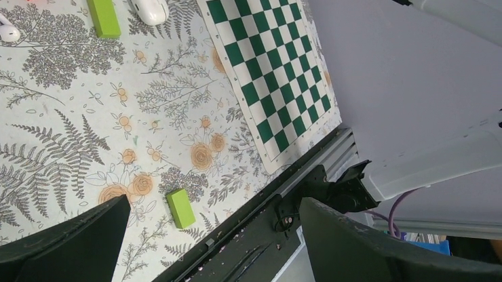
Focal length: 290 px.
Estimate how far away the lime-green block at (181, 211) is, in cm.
40.0
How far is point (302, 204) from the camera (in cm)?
14.5
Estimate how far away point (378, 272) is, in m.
0.077
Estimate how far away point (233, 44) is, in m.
0.506
